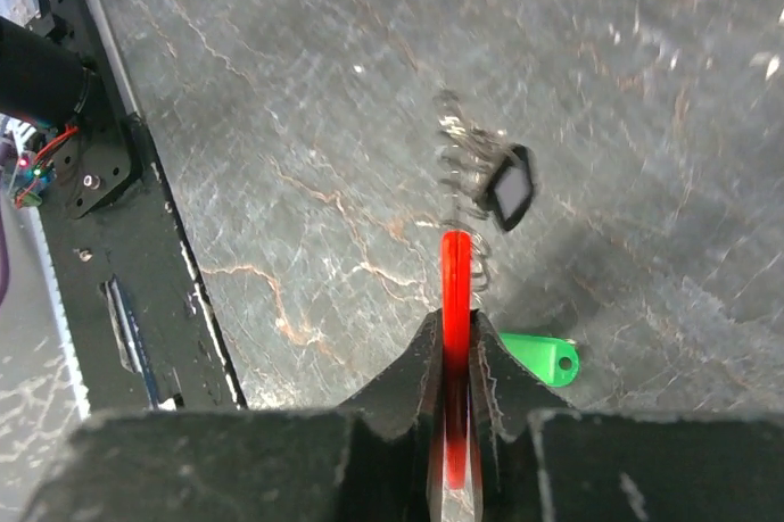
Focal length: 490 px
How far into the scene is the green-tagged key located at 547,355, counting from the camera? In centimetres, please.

22.3 centimeters

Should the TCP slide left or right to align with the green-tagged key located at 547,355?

Right

